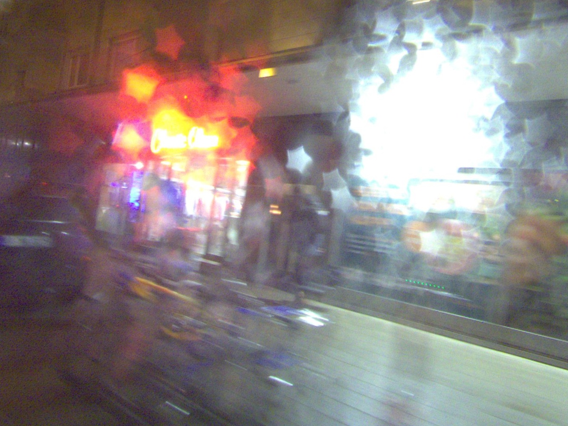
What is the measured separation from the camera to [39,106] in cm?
1249

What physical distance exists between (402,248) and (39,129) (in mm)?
15825

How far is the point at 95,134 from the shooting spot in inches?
554

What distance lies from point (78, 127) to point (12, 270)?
35.6 ft

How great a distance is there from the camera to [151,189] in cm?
1205

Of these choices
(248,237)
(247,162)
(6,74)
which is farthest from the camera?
(6,74)

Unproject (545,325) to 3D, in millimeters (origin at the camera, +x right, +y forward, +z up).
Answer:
(3456, 5228, -1431)

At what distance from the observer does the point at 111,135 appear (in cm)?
1343

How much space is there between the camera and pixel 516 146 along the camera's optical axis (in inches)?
224

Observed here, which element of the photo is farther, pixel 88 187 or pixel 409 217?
pixel 88 187

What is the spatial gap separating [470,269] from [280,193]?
4.32 m

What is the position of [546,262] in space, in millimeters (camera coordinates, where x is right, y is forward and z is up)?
(3493, 5291, -633)

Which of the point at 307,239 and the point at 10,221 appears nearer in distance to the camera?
the point at 10,221

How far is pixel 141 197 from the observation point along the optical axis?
472 inches

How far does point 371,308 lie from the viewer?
273 inches

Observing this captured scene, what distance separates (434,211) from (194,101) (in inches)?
150

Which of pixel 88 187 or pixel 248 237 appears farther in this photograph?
pixel 88 187

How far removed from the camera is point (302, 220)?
21.9ft

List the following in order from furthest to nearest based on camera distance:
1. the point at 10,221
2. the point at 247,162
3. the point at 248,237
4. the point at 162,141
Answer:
the point at 162,141 > the point at 247,162 > the point at 248,237 > the point at 10,221

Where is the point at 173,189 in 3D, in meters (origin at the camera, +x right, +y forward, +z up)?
(-3.10, 12.27, 0.62)

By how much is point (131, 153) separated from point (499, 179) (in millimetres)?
10020

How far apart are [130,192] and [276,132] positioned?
6.35m

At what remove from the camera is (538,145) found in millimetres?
5536
